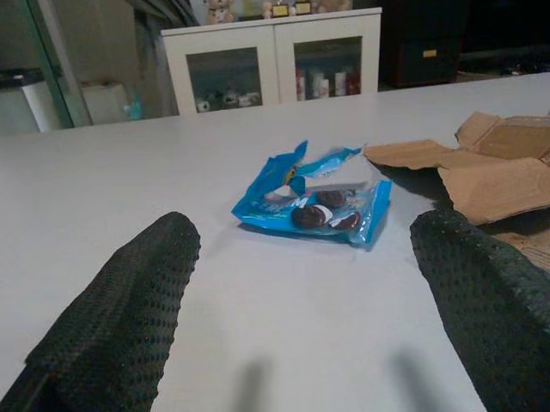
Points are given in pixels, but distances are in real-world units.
Q1. Now find how far point 520,232 is from point 332,287. Tell me briefly.
A1. Estimated: 5.6 inches.

Q2. For this image, is the torn blue snack wrapper at 313,198 less than 20 inches away from the camera? Yes or no?
A2. yes

Q3. Point 332,287 is how far from the camera? Tell me briefly.
A3. 8.9 inches, roughly.

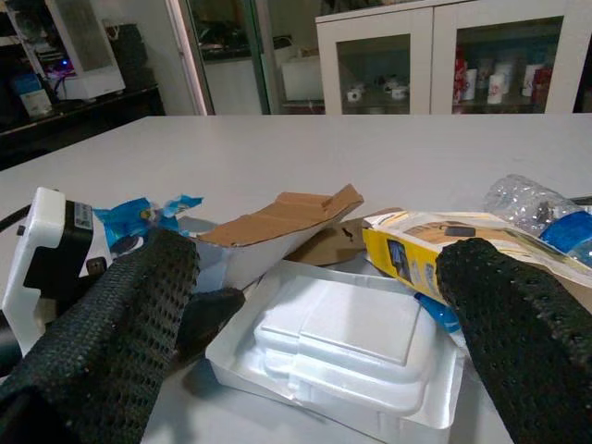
Q4. Now find how far the yellow package at 417,245 is from the foam container at 342,342. Tell me briefly.
A4. Estimated: 2.7 inches.

Q5. For this image, is point 139,390 less than 5 inches away from the camera? Yes or no?
A5. yes

Q6. The yellow package at 417,245 is how far from the camera? Tell me briefly.
A6. 8.1 inches, roughly.

